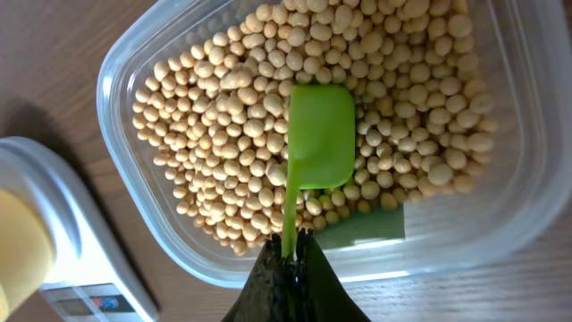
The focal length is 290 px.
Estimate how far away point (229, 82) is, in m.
0.122
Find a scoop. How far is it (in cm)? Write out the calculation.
Position in the image: (323, 113)
Edges: (288, 170), (351, 173)
Size in the image = sqrt((351 - 288)**2 + (173 - 170)**2) = 63 px
True size ~ 2.4 cm
Depth = focal length * true size / size in the image = 290 * 2.4 / 63 = 11.0 cm
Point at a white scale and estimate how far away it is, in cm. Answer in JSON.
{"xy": [92, 289], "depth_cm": 28.7}
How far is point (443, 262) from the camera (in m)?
0.095
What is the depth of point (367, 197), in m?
0.119
